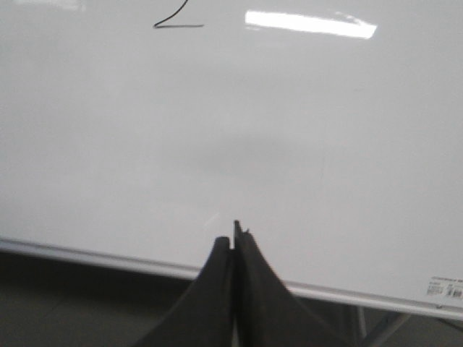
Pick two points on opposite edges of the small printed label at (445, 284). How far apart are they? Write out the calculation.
Actual size ≈ 2.5 cm
Edge pixels: (444, 296), (446, 277)
Size in pixels = √((446 − 444)² + (296 − 277)²) = 19 px
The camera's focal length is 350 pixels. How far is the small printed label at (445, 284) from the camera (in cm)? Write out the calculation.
Distance = focal length × actual size / size in pixels = 350 × 2.5 / 19 = 46.1 cm
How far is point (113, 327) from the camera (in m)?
0.998
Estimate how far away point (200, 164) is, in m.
0.424
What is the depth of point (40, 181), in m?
0.459
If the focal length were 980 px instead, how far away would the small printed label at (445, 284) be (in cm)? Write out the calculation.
Distance = focal length × actual size / size in pixels = 980 × 2.5 / 19 = 128.9 cm
